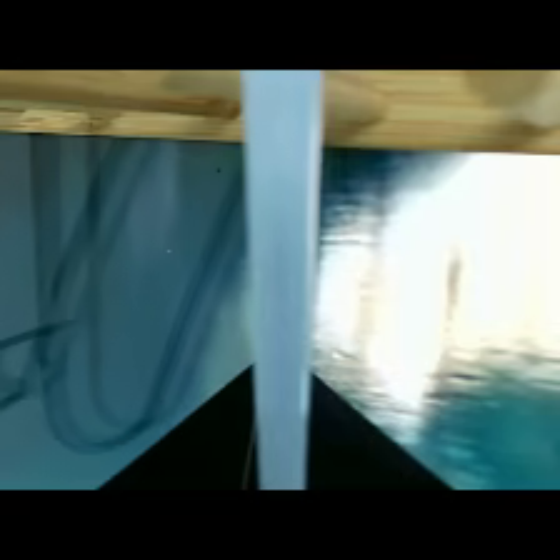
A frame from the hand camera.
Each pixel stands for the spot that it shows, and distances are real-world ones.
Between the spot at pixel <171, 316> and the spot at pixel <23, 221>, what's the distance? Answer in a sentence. From the spot at pixel <171, 316> to the spot at pixel <23, 221> it is 79 mm.
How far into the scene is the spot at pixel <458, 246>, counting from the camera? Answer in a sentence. The spot at pixel <458, 246> lies at roughly 164 mm from the camera.
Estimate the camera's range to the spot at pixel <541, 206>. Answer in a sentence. The range from the camera to the spot at pixel <541, 206> is 153 mm.
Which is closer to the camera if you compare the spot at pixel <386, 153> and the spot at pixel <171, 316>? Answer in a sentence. Out of the spot at pixel <386, 153> and the spot at pixel <171, 316>, closest to the camera is the spot at pixel <386, 153>.
